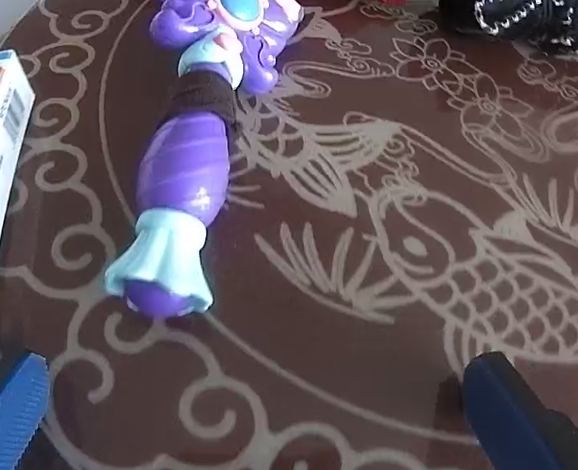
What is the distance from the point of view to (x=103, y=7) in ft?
0.58

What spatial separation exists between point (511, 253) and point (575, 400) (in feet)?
0.15

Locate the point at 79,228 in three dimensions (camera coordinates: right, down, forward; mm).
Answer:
(-56, -1, 126)

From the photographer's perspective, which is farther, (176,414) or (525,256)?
(525,256)

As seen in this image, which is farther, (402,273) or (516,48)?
(516,48)

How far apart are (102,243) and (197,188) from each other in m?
0.03

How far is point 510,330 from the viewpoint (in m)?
0.12

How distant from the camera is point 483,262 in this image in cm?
12.8

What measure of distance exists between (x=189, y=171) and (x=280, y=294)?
0.04m

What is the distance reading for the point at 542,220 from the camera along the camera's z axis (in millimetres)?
136

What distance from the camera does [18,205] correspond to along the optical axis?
0.13m

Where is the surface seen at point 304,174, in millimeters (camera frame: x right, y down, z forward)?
(4, -17, 139)

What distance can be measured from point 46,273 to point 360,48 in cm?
13.3

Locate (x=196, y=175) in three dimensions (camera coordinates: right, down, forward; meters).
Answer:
(-0.022, -0.014, 0.118)

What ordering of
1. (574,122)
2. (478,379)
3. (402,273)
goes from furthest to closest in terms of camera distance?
(574,122), (402,273), (478,379)

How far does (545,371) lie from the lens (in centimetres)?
11.2

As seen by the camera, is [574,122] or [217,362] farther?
[574,122]

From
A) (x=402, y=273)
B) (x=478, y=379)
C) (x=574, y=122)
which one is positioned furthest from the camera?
(x=574, y=122)

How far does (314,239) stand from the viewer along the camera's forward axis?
0.13 metres

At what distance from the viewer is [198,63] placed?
13.6 cm

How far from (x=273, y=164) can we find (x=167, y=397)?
71 millimetres

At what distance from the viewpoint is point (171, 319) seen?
0.12 m
